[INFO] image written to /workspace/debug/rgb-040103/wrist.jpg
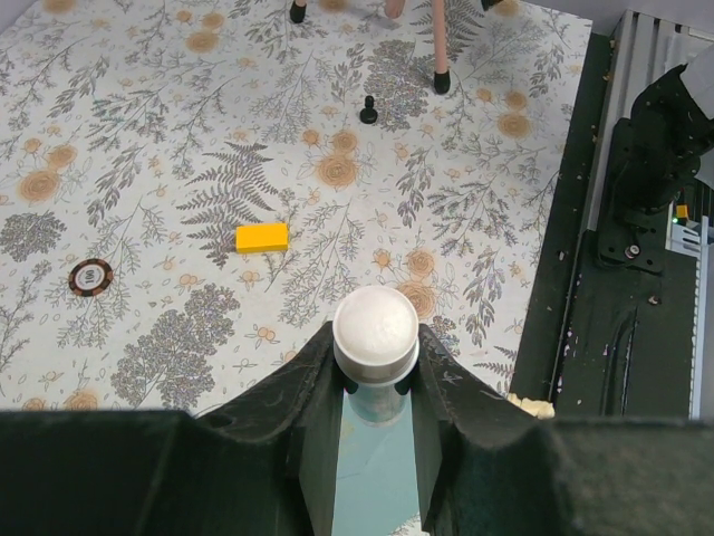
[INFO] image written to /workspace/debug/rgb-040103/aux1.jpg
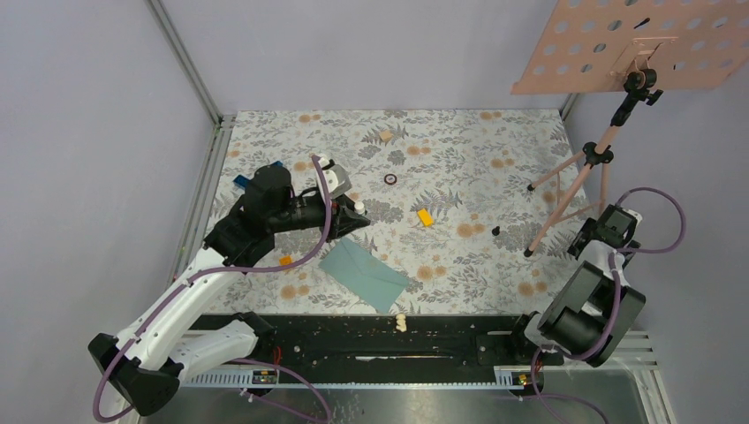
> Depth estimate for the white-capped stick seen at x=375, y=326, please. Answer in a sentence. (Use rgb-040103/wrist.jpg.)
From where the picture was taken, the white-capped stick seen at x=375, y=326 is about 9.6 cm away.
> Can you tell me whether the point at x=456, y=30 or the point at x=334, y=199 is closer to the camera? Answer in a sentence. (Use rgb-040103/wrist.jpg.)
Out of the point at x=456, y=30 and the point at x=334, y=199, closest to the camera is the point at x=334, y=199.
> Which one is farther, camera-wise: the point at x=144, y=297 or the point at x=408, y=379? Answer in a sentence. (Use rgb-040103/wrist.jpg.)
Comparing how far the point at x=144, y=297 and the point at x=408, y=379 are from the camera, the farther is the point at x=144, y=297.
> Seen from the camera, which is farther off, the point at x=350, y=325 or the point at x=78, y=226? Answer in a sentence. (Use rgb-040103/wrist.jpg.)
For the point at x=350, y=325 versus the point at x=78, y=226, the deeper object is the point at x=78, y=226.
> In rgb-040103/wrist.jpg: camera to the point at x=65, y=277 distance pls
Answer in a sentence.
The distance from the camera to the point at x=65, y=277 is 47.6 cm.
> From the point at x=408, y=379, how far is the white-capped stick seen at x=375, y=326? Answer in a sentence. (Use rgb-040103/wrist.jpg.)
The straight-line distance between the point at x=408, y=379 and the white-capped stick seen at x=375, y=326 is 2.6 cm.
